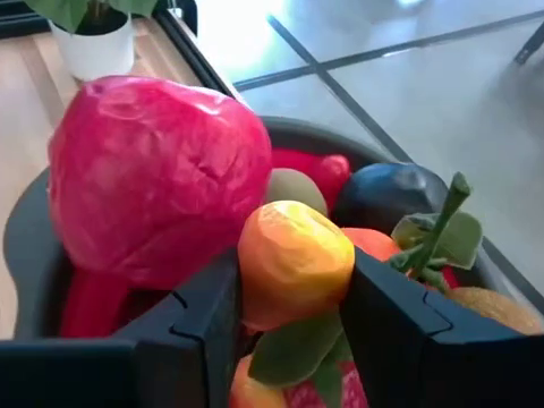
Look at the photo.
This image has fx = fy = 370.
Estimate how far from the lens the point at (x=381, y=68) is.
2.204 m.

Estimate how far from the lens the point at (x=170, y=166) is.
0.105 m.

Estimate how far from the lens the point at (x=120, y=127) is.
0.104 m.

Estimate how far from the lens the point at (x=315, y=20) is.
2.386 m.

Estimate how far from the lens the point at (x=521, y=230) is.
1.674 m.

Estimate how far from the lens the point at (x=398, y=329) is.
0.070 m.

